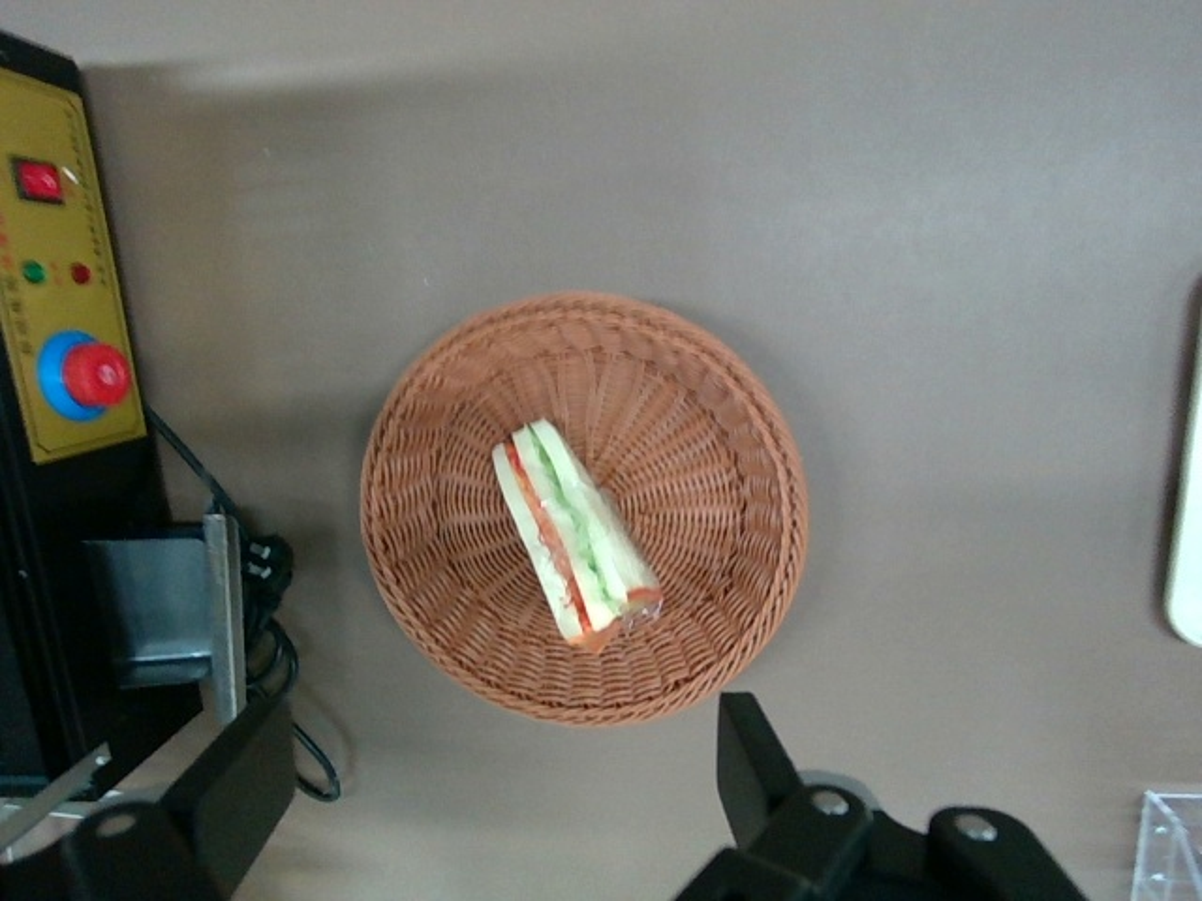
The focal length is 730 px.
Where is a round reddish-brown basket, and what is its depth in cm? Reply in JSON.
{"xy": [714, 430], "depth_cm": 49.1}
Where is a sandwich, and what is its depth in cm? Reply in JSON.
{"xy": [573, 537], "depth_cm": 43.4}
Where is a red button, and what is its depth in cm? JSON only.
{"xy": [98, 376], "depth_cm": 47.8}
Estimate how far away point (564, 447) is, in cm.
46.9
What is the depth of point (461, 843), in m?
0.600
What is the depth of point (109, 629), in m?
0.494
